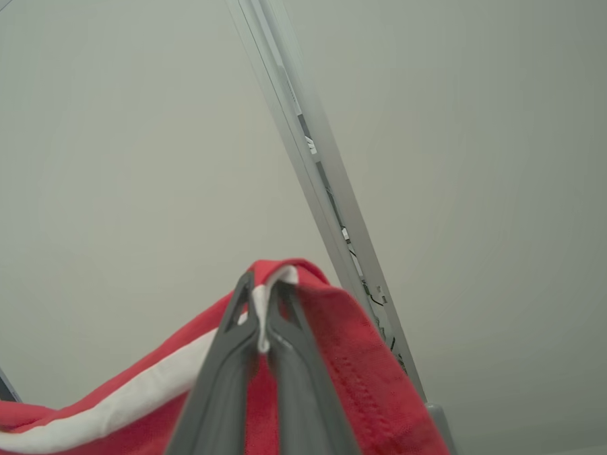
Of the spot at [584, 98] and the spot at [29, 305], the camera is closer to the spot at [584, 98].
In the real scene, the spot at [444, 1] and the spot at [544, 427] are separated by 70cm, point to point.
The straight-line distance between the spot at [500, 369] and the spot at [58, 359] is 96cm.
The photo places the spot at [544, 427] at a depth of 59cm.
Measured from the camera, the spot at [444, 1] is 47cm away.
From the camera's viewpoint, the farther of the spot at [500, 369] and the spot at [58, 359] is the spot at [58, 359].
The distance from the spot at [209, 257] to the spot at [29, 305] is 51cm.
